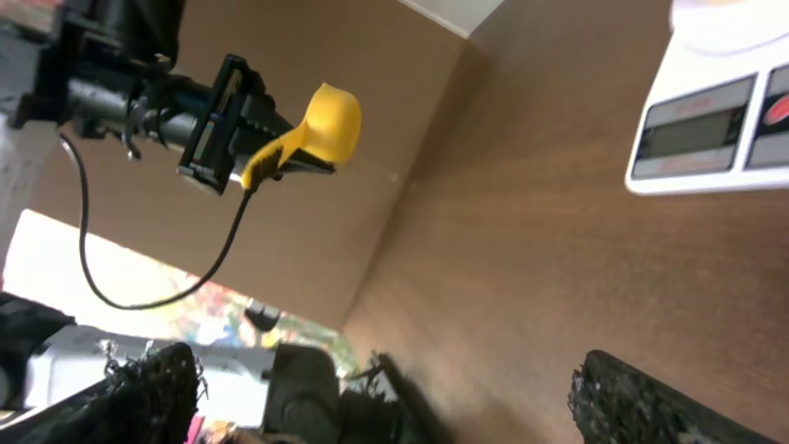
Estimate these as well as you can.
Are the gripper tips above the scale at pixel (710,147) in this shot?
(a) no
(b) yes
(a)
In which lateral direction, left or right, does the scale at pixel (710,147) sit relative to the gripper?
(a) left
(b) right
(b)
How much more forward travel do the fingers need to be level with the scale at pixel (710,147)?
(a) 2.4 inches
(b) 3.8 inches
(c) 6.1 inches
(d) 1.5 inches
(c)
